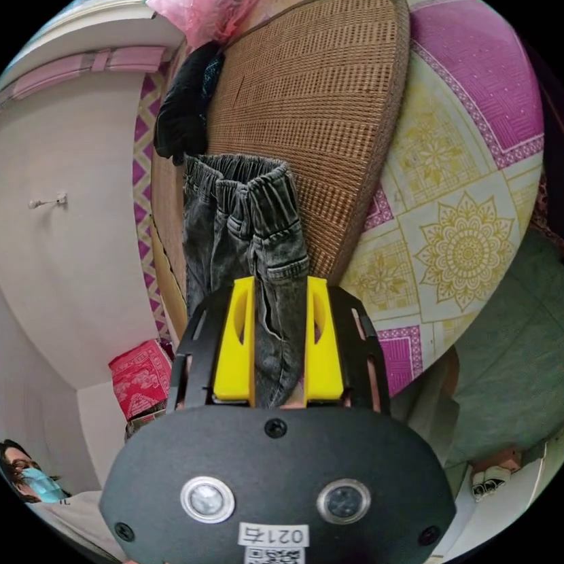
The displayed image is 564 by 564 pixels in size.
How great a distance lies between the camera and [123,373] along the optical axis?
6.978ft

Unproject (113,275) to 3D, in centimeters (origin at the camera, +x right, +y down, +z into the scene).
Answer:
(-191.9, -6.7, 169.4)

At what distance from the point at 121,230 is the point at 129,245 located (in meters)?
0.191

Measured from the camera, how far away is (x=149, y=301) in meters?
2.186

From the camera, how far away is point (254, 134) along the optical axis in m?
0.237

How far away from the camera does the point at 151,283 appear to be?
2.065 m

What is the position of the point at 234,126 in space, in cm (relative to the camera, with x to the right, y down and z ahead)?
(-8.5, -27.3, 26.9)

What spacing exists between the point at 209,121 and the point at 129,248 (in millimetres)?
2004

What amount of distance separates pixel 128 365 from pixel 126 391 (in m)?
0.414

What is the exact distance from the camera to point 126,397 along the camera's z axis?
6.352 feet

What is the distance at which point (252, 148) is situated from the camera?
9.81 inches

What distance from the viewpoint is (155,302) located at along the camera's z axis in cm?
224.4

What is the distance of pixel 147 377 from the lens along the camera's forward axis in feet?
7.198

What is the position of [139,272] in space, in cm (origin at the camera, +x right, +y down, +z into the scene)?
(-166.7, -10.3, 190.0)

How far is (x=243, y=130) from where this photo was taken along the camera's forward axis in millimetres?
253
